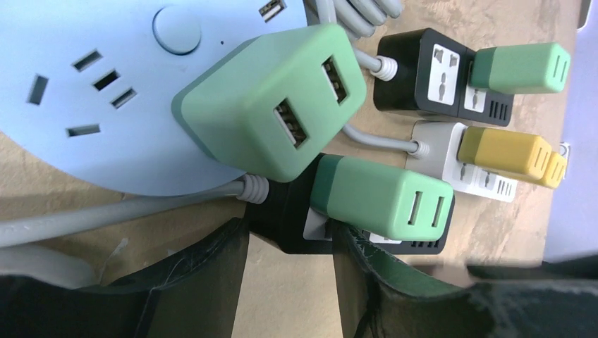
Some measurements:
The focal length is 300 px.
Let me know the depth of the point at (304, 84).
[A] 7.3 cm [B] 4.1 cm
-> [A]
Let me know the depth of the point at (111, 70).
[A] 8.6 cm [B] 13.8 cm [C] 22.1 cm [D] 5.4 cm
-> [A]
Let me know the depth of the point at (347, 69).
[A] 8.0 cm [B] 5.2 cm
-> [A]
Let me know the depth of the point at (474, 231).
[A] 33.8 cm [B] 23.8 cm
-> [A]
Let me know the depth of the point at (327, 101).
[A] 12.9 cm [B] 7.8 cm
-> [B]
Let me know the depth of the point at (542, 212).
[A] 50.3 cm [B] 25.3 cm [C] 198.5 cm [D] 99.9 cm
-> [A]
